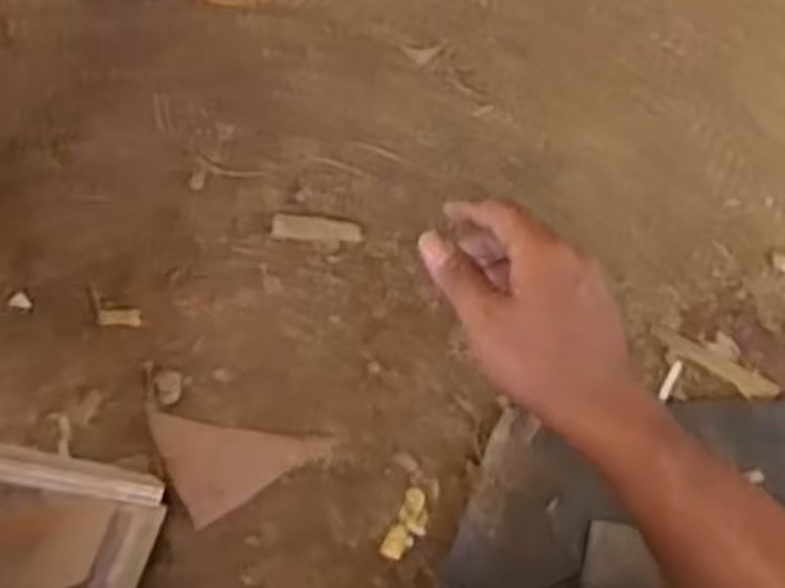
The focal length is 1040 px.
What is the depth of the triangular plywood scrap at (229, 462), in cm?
79.6
